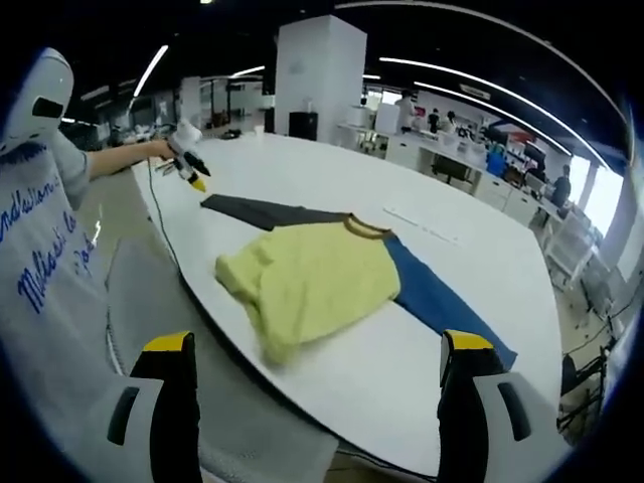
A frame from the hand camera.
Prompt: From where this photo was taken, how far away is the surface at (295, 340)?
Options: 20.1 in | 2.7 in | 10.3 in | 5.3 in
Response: 10.3 in

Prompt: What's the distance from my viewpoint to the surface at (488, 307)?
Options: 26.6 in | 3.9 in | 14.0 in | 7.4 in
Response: 14.0 in

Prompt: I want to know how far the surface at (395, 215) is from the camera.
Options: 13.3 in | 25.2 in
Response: 25.2 in

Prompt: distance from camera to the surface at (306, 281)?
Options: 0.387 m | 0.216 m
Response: 0.387 m

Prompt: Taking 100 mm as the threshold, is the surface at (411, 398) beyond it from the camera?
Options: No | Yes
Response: Yes

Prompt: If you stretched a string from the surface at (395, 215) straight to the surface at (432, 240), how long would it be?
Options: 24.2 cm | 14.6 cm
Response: 14.6 cm

